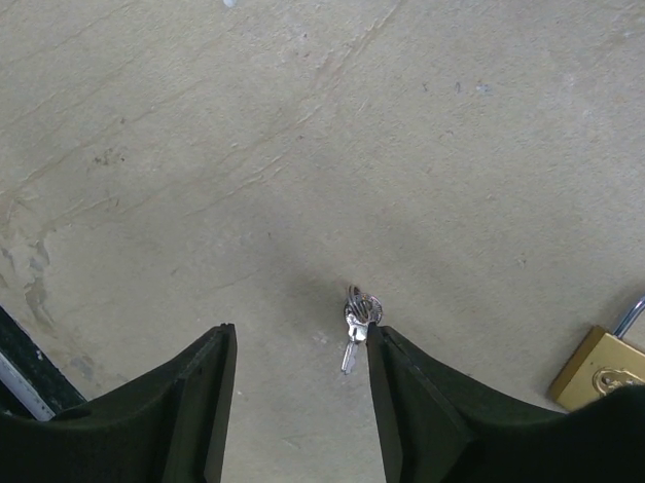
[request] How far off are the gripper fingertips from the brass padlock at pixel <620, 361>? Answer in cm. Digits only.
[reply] 11.1
